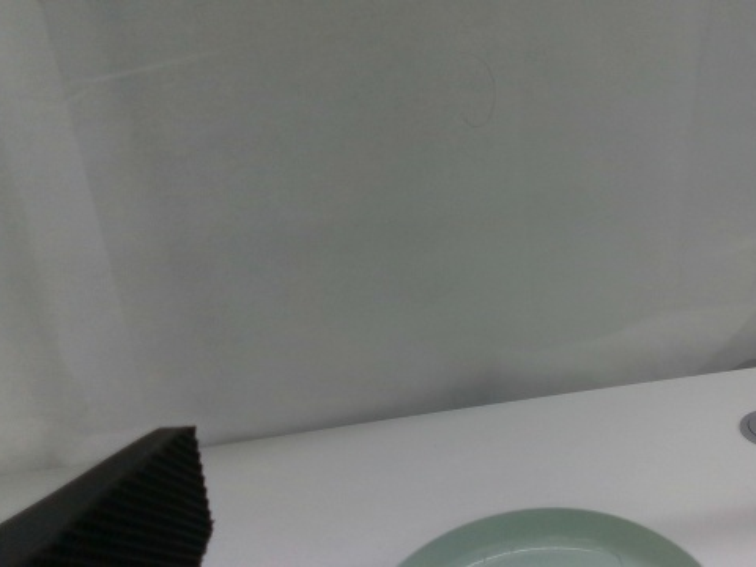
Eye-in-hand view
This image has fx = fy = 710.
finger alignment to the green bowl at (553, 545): 0.038 meters right, then 0.216 meters down
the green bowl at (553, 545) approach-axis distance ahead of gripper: 0.236 meters
